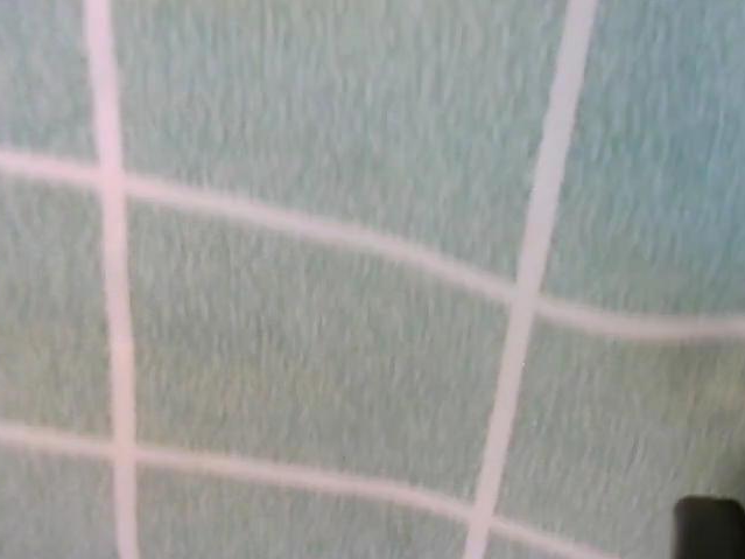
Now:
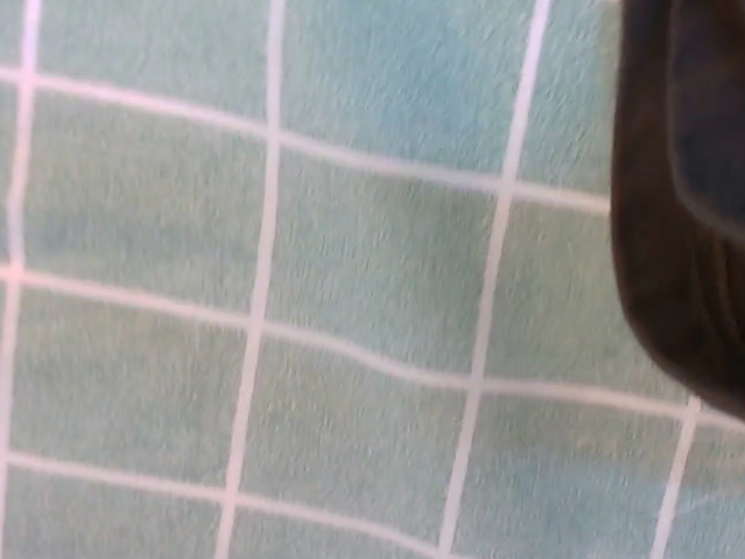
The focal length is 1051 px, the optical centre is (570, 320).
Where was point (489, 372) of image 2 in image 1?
out of view
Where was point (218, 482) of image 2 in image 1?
[82, 160]
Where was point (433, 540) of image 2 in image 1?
[504, 275]
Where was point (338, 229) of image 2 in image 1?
out of view
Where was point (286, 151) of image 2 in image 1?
out of view
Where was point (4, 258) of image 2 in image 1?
out of view
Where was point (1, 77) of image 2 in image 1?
out of view
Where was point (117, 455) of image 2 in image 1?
out of view
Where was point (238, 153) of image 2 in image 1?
out of view
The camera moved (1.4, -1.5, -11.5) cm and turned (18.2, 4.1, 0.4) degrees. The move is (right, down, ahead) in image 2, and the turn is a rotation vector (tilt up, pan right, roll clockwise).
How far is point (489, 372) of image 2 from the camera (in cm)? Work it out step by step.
In image 1: out of view, so can't triangulate
Estimated depth ~ 22.0 cm
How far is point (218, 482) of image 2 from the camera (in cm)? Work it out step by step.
In image 1: (82, 160)
Lens distortion: small
With the camera's turn undone = (82, 160) rotated by (-18.2, -4.1, -0.4) degrees = (-15, 501)
Shift in x = -15 - 218 = -233 px
Pixels from centre = -15 - 570 = -585 px
Depth = (focal length * move right - pixels from centre * move ahead) / shift = (1051 * 1.4 - (-585) * (-11.5)) / (-233) = (1471.4 - 6727.5) / (-233) = -5256.1 / (-233) = 22.6 cm
